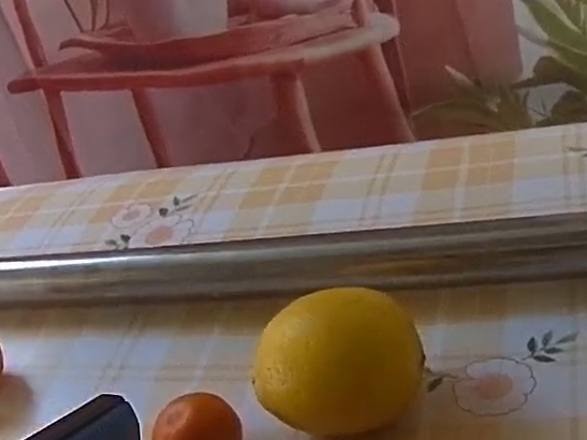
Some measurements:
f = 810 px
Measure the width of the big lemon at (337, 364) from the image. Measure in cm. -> 6.0
